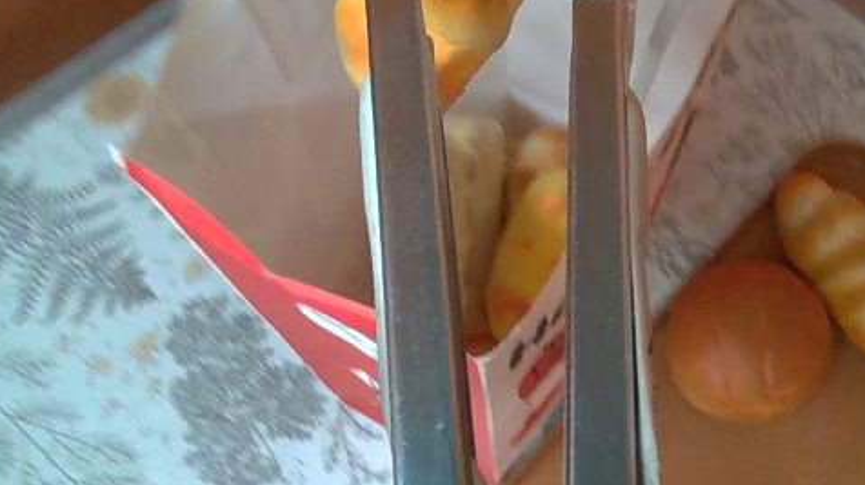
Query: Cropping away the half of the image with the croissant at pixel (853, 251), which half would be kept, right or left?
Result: Left.
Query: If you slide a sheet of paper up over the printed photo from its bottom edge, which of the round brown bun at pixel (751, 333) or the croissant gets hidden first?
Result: The round brown bun.
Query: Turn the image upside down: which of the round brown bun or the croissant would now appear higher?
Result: The round brown bun.
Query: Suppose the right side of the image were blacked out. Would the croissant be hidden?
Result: Yes.
